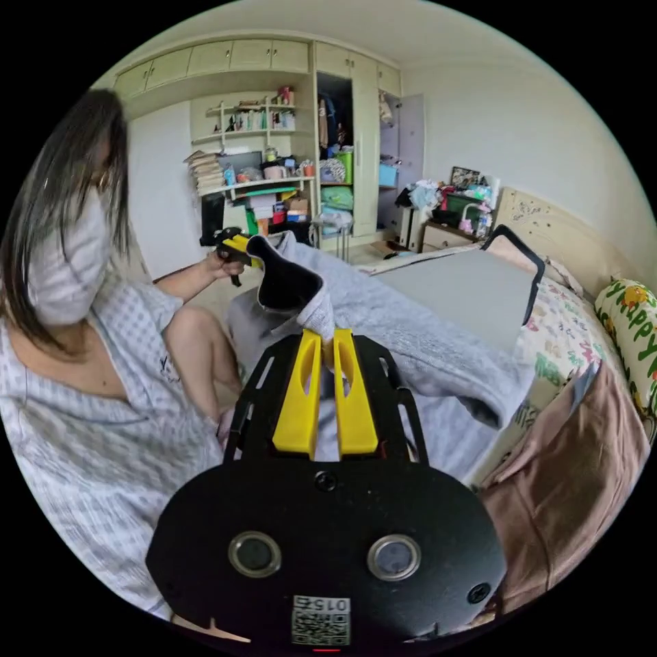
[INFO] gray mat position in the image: (465, 294)
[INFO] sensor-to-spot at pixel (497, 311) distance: 44.3 centimeters.
